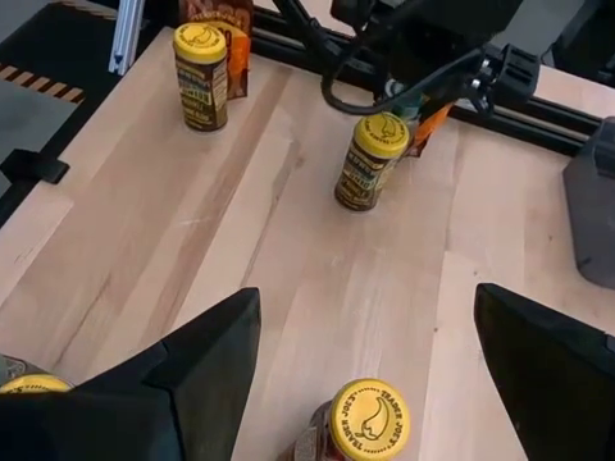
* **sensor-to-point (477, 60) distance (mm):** 298
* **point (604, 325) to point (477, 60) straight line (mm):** 324
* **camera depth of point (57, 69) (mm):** 1605
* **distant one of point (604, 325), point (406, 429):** point (604, 325)
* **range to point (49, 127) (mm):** 1468
